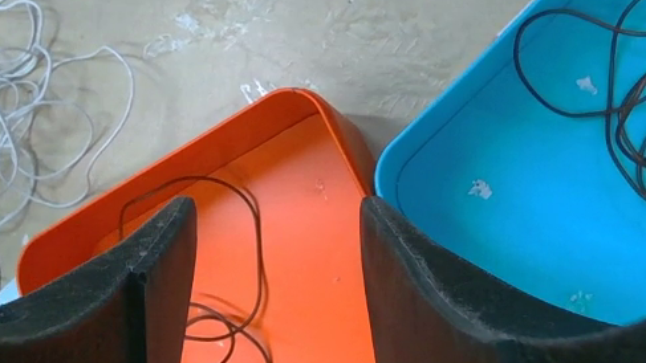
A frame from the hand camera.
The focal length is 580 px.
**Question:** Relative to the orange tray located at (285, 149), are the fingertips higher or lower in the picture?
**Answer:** lower

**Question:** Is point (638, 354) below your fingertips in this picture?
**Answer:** yes

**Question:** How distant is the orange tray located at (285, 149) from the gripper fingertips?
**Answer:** 163 mm

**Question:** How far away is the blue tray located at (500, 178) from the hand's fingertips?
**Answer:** 159 mm

